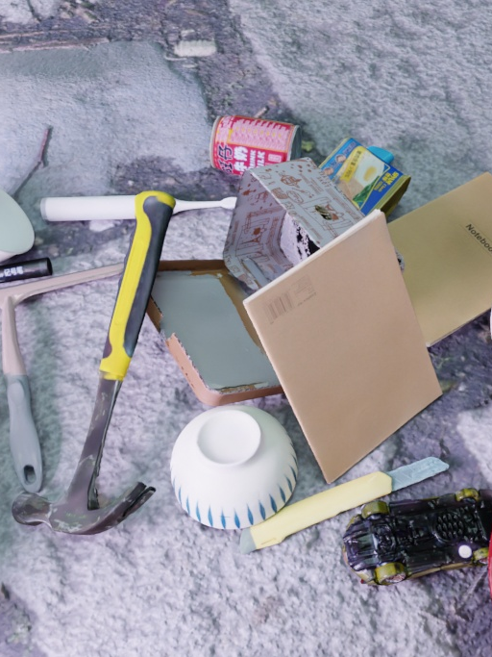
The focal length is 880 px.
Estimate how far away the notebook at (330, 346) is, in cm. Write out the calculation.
Edge pixels: (311, 254), (394, 433)
True size parallel to the image plane ~ 17.7 cm
Size in pixels = sqrt((394 - 311)**2 + (433 - 254)**2) = 197 px
Distance from the camera = focal length * true size / size in pixels = 880 * 17.7 / 197 = 79.1 cm
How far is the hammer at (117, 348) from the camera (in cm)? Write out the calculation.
Edge pixels: (169, 194), (37, 525)
True size parallel to the image plane ~ 32.5 cm
Size in pixels = sqrt((169 - 37)**2 + (525 - 194)**2) = 356 px
Distance from the camera = focal length * true size / size in pixels = 880 * 32.5 / 356 = 80.3 cm
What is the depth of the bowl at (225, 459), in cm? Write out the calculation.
Edge pixels: (169, 466), (297, 466)
True size parallel to the image plane ~ 11.5 cm
Size in pixels = 297 - 169 = 128 px
Distance from the camera = focal length * true size / size in pixels = 880 * 11.5 / 128 = 79.1 cm
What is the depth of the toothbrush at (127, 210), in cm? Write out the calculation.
Edge pixels: (40, 210), (234, 205)
True size parallel to the image plane ~ 21.7 cm
Size in pixels = sqrt((234 - 40)**2 + (210 - 205)**2) = 194 px
Distance from the camera = focal length * true size / size in pixels = 880 * 21.7 / 194 = 98.4 cm
